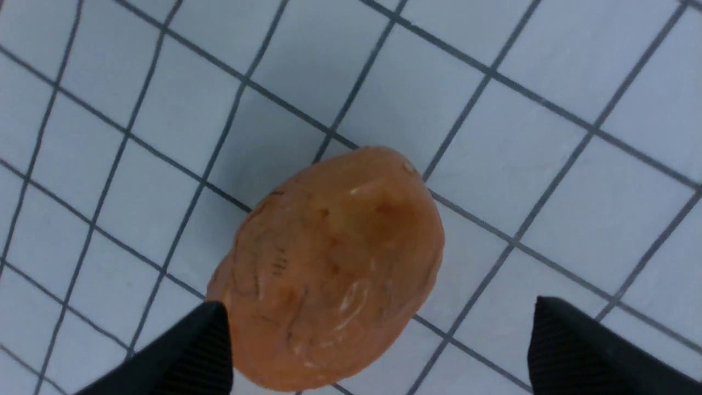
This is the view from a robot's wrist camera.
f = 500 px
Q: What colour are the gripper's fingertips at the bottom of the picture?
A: The gripper's fingertips are black.
Q: Find the depth of the potato at (334, 268). Use centimeters.
A: 14.2 centimeters
Q: Are the camera and the spot at pixel (118, 195) less than 10 centimeters apart? (yes/no)
A: No
Q: How far into the scene is the spot at pixel (375, 123), counting from the camera (centimeters)?
A: 19.4 centimeters
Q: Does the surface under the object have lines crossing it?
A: Yes, dark lines cross the surface in a grid pattern.
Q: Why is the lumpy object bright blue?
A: It isn't blue; it's orange-brown.
Q: Which one is deeper in the image, the spot at pixel (610, 29) or the spot at pixel (400, 348)?
A: The spot at pixel (400, 348)
